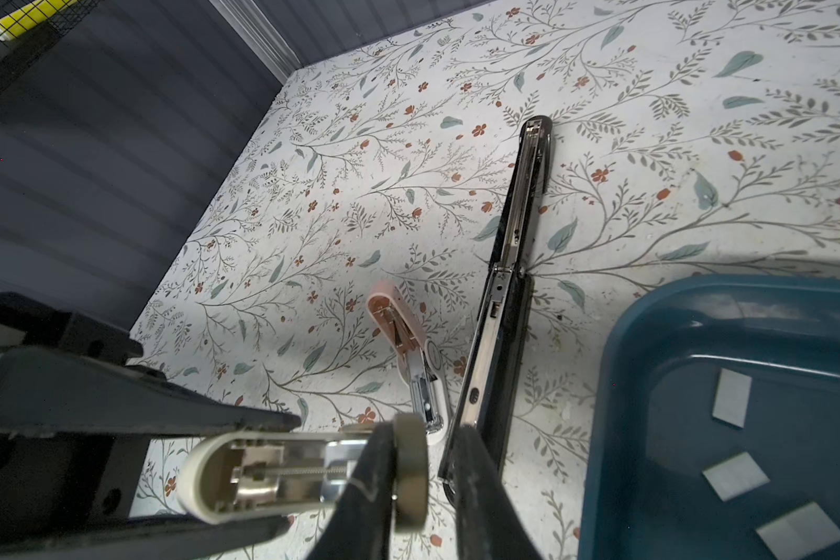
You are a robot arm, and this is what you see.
Tell me, which is closer to the gripper's fingertips: the long black stapler at (518, 220) or the teal tray at (649, 318)?
The teal tray
Horizontally, is the gripper to the left or right of the staples in the frame?
Left
Which way along the image's horizontal axis does the cream stapler at (267, 473) need to go to meet the long black stapler at (518, 220)? Reply with left or right.
Right
With respect to the cream stapler at (267, 473), where is the small pink stapler at (398, 329) in depth from the camera: farther or closer?
Farther
To get the staples over to the cream stapler at (267, 473), would it have to move closer to the camera or farther from the camera?
Closer
On screen, is the teal tray at (649, 318) positioned down or up compared with the cream stapler at (267, 473)?
Up
